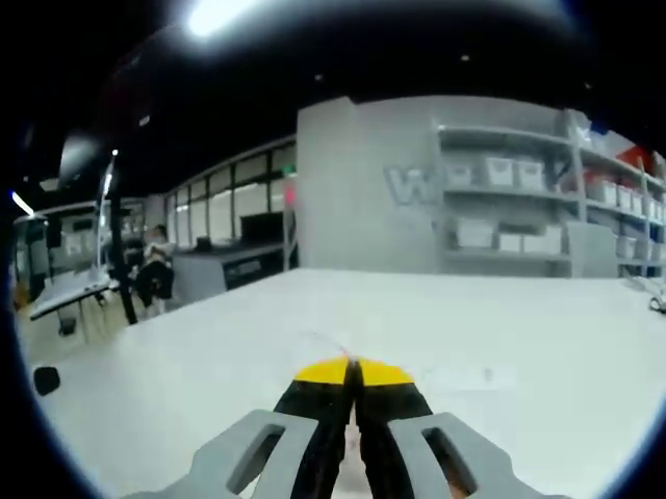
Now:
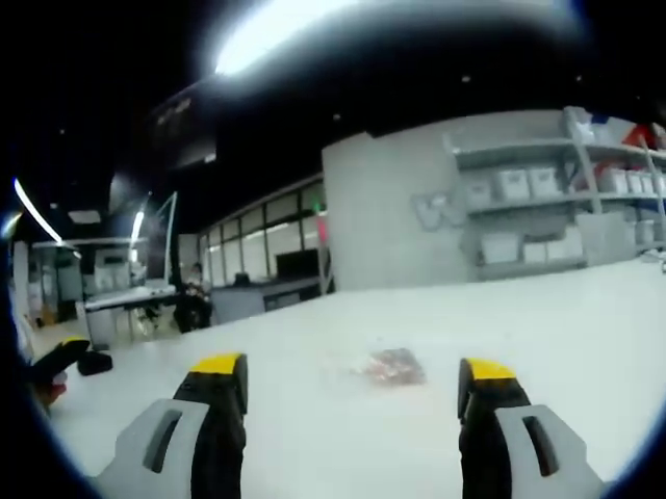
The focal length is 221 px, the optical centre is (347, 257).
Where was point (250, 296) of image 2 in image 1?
[210, 264]
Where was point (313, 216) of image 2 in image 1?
[282, 179]
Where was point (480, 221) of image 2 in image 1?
[456, 202]
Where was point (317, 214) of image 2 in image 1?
[286, 177]
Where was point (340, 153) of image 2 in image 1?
[317, 116]
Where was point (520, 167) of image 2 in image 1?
[508, 156]
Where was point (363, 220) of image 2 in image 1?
[333, 187]
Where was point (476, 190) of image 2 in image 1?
[457, 171]
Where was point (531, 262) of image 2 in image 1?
[505, 251]
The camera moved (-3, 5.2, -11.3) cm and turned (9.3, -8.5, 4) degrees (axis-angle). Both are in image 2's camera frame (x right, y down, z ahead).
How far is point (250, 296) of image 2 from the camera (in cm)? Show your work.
Match in image 1: (210, 264)
Lens distortion: too large to triangulate
Estimated depth ≈ 211.0 cm
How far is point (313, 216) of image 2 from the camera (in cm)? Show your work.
Match in image 1: (282, 179)
Lens distortion: small
With the camera's turn undone = (282, 179) rotated by (-9.3, 8.5, -4) degrees = (315, 223)
Shift in y = 223 - 216 = 7 px, too small to triangulate
Estimated depth ≈ 378.5 cm
